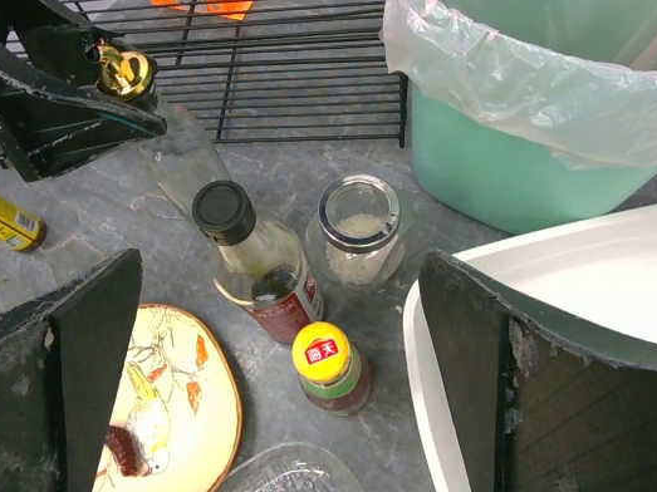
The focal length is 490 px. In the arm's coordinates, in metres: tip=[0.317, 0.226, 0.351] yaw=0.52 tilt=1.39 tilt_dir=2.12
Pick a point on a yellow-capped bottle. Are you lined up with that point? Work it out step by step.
Yellow-capped bottle: pixel (324, 360)
Spot straight below the gripper: (323, 357)
Gap right in the image ≈ 0.001 m
Gap up in the image ≈ -0.002 m
Image right, in the arm's axes = (cos(yaw), sin(yaw)) = (cos(0.52), sin(0.52)) = (0.868, 0.497)
Image up, in the arm's axes = (-sin(yaw), cos(yaw)) = (-0.497, 0.868)
Move = gap right · image right + gap up · image up = 0.001 · (0.868, 0.497) + (-0.002) · (-0.497, 0.868) = (0.002, -0.001) m
Target = tip + move = (0.317, 0.226) + (0.002, -0.001) = (0.319, 0.225) m
Length of the move = √(0.002² + (-0.001)²) = 0.002 m
Lined up (within 0.02 m)? 0.002 < 0.02, so yes
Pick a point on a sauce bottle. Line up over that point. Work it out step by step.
Sauce bottle: pixel (250, 264)
Spot straight below the gripper: (323, 357)
Gap right in the image ≈ -0.040 m
Gap up in the image ≈ 0.055 m
Image right, in the arm's axes = (cos(yaw), sin(yaw)) = (cos(0.52), sin(0.52)) = (0.868, 0.497)
Image up, in the arm's axes = (-sin(yaw), cos(yaw)) = (-0.497, 0.868)
Move = gap right · image right + gap up · image up = -0.040 · (0.868, 0.497) + 0.055 · (-0.497, 0.868) = (-0.062, 0.028) m
Target = tip + move = (0.317, 0.226) + (-0.062, 0.028) = (0.255, 0.254) m
Length of the move = √((-0.062)² + 0.028²) = 0.068 m
Lined up to begin with (within 0.02 m)? 0.068 ≥ 0.02, so no
